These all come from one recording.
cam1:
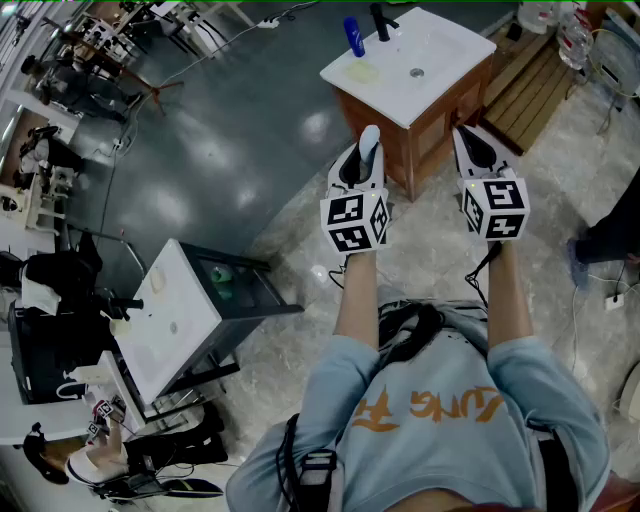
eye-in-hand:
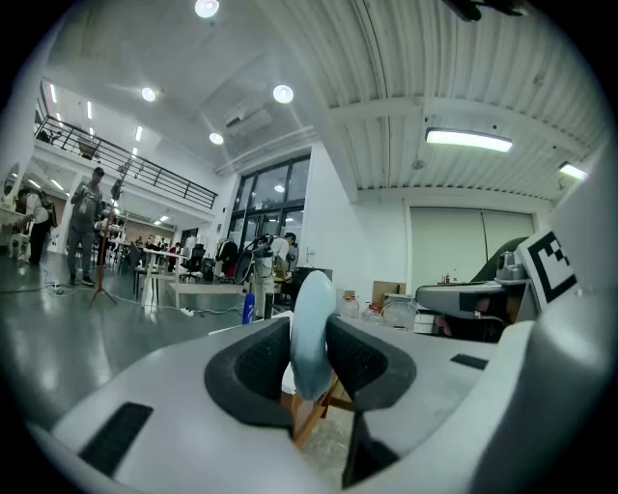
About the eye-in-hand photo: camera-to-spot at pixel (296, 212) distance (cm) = 419
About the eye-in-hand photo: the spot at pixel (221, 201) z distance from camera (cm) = 558
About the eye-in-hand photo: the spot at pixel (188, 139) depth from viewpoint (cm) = 385
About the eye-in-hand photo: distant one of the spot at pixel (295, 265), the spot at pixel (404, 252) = spot at pixel (295, 265)
